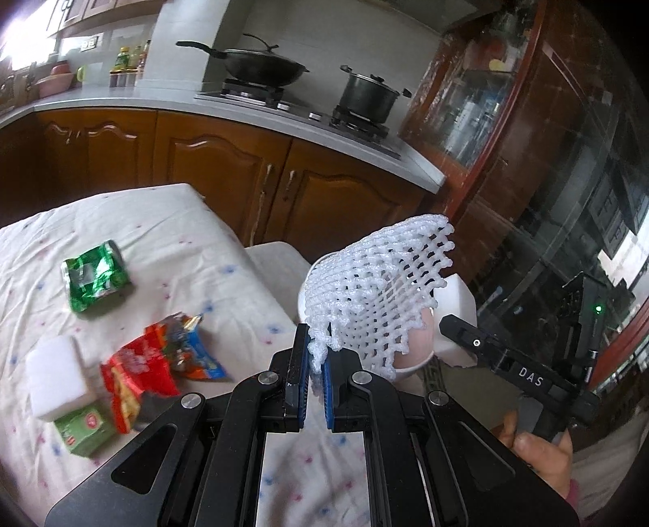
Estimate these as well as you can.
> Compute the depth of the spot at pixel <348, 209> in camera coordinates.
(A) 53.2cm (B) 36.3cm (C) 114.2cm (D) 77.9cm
(D) 77.9cm
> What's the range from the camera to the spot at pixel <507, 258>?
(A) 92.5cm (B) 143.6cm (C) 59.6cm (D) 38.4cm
(A) 92.5cm
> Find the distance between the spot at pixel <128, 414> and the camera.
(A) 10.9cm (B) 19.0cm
(A) 10.9cm
